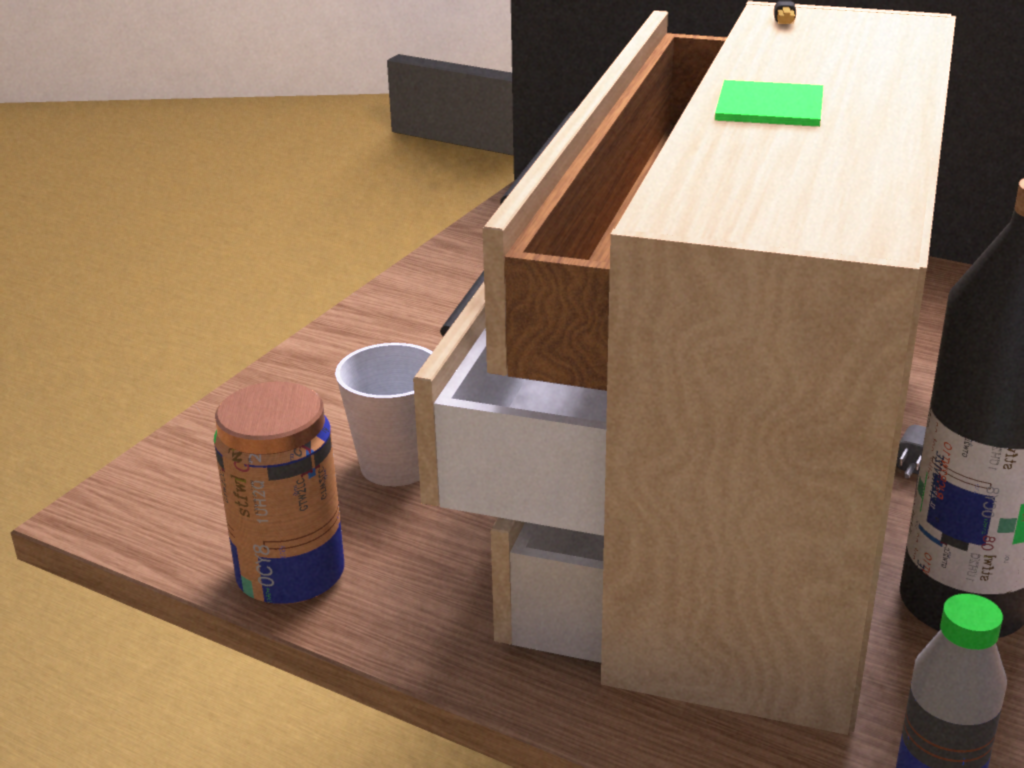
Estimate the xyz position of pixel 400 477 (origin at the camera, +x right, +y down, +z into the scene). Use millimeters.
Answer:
(-89, 74, 1070)

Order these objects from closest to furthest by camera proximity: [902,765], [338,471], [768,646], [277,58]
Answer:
[902,765] → [768,646] → [338,471] → [277,58]

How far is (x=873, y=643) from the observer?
909 mm

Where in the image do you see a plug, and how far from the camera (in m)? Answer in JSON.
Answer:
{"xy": [785, 12], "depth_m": 1.021}

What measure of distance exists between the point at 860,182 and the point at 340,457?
51.5 cm

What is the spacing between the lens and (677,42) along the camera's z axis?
1.106 m

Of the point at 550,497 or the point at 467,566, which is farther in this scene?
the point at 467,566

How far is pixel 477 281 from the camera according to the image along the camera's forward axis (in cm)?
101.6

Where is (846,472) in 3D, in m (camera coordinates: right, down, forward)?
(0.185, 0.049, 0.743)

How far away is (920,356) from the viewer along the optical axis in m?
1.237

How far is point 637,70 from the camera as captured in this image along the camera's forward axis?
1.025 meters

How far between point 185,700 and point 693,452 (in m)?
1.222

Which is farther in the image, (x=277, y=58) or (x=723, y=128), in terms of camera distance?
(x=277, y=58)

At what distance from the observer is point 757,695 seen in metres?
0.844

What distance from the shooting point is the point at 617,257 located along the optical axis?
0.719 m

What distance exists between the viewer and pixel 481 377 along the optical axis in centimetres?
88.2

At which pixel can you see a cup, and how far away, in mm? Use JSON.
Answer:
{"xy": [380, 415], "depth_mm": 1030}

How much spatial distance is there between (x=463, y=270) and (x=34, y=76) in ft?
9.406

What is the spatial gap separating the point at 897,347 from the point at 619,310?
148 millimetres
